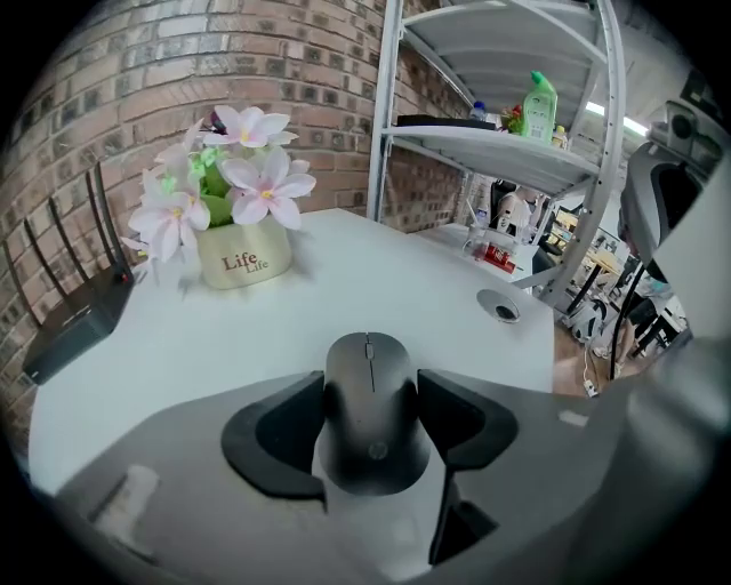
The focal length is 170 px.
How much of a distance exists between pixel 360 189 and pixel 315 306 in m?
0.524

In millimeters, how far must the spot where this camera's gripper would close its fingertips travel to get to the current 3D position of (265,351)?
96

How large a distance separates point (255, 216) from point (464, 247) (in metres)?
0.741

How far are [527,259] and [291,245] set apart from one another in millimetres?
1125

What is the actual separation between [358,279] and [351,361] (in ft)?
0.436

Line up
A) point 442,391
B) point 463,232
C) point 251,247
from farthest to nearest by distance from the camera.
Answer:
1. point 463,232
2. point 251,247
3. point 442,391

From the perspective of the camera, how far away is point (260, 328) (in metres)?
0.146

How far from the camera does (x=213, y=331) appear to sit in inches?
5.23

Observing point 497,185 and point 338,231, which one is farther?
point 497,185

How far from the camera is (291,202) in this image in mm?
122

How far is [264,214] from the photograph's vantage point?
0.363ft

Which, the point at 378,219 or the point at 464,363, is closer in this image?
the point at 464,363

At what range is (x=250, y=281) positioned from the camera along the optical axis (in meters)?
0.188

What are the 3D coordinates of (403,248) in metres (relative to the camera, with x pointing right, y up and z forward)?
(0.065, 0.072, 0.311)

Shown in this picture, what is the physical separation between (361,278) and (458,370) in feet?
0.500

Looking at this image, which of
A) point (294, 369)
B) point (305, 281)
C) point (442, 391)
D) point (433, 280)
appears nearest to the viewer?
point (442, 391)

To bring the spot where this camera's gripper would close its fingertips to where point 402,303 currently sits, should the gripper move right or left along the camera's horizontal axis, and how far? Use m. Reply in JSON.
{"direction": "right", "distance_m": 0.030}

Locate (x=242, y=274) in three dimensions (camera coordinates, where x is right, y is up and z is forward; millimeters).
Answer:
(-148, 15, 177)

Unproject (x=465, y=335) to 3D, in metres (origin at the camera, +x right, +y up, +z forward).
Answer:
(0.099, -0.049, 0.160)

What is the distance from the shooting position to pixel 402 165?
2.028ft

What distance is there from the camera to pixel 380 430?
7.1 cm

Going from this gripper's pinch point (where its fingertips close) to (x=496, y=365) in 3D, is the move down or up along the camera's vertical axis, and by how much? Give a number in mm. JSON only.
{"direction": "down", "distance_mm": 20}

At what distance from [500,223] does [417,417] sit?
47.19 inches

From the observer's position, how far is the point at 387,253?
0.949ft

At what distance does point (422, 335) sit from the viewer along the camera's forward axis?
0.157m

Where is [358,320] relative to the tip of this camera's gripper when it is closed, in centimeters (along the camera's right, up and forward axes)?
(-1.8, 2.1, 5.7)

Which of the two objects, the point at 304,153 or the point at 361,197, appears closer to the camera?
the point at 304,153
